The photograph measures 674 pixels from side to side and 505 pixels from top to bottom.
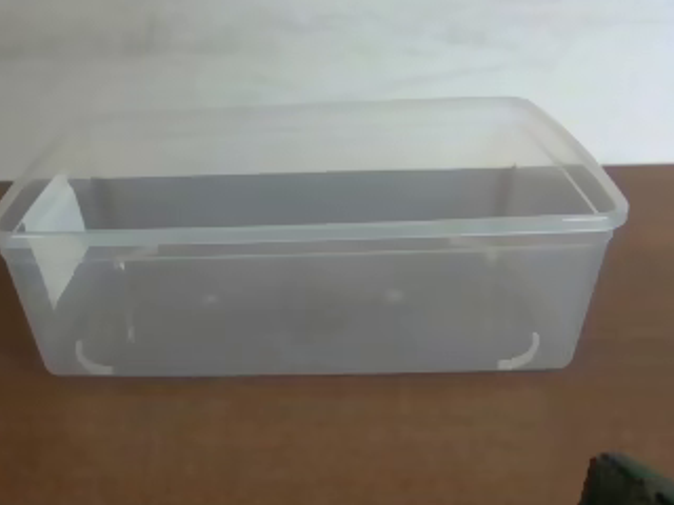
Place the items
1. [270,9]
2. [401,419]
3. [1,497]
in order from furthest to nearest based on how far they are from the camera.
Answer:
[270,9] → [401,419] → [1,497]

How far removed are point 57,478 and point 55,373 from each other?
8.3 centimetres

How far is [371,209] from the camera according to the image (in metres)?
0.519

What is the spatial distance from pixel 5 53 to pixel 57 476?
1.389 ft

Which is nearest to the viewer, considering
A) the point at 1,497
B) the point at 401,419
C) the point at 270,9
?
the point at 1,497

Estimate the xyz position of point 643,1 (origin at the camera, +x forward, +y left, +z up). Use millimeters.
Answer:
(569, -241, 200)

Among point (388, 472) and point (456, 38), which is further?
point (456, 38)

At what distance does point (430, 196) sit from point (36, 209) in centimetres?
27.6

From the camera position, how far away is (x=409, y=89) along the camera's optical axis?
0.600 meters

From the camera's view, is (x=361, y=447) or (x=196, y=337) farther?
(x=196, y=337)

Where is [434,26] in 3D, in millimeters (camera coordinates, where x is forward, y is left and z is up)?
(576, -79, 187)

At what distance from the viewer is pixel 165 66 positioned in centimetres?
58.7

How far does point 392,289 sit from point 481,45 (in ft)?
1.034

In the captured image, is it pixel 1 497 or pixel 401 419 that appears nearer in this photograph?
pixel 1 497

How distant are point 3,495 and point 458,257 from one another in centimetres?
24.3

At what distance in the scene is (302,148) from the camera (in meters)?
0.497

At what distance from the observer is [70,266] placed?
33.1 centimetres

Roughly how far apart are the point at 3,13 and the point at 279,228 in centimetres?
40.2

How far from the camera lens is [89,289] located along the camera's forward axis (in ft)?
1.122

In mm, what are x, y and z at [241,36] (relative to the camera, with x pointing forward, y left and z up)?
(576, 83, 184)

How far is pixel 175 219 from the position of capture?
1.693 ft

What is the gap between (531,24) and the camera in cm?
57.6

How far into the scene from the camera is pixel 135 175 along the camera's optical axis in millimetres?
499
